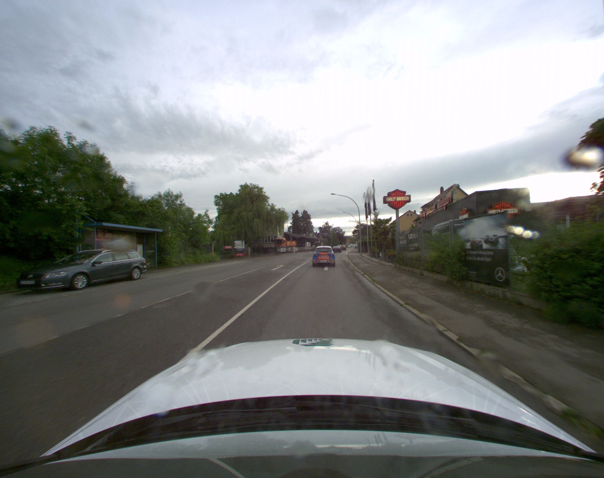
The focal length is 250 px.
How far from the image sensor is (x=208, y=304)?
6330 mm

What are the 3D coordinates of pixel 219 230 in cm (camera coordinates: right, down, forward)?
(-1494, -148, 4499)

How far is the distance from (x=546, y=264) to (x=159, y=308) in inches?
324

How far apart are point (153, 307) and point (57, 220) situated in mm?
11026

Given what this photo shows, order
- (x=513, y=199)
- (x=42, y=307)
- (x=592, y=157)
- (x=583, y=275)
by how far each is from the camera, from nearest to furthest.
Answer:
1. (x=583, y=275)
2. (x=592, y=157)
3. (x=42, y=307)
4. (x=513, y=199)

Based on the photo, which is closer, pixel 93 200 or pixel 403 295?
pixel 403 295

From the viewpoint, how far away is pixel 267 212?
47.8 metres

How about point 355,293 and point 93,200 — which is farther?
point 93,200

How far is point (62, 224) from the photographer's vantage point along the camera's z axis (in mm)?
12114

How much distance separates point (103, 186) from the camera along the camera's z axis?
16.0m

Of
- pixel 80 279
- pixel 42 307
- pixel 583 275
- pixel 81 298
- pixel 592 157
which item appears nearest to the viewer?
pixel 583 275

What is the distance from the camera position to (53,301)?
6.97 metres

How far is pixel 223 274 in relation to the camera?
1338 cm

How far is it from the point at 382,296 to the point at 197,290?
6058 millimetres

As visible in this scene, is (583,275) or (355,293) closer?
(583,275)

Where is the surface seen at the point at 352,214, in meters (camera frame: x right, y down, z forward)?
(12.74, -5.95, 62.03)

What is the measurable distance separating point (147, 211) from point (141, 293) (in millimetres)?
12416

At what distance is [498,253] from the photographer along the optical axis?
6.00 m

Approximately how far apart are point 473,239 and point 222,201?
47.3 meters

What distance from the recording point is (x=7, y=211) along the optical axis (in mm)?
11653

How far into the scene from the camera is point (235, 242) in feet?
153

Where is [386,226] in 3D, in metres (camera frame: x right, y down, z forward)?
(8.07, -1.21, 23.16)

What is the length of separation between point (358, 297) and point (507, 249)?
4143 millimetres
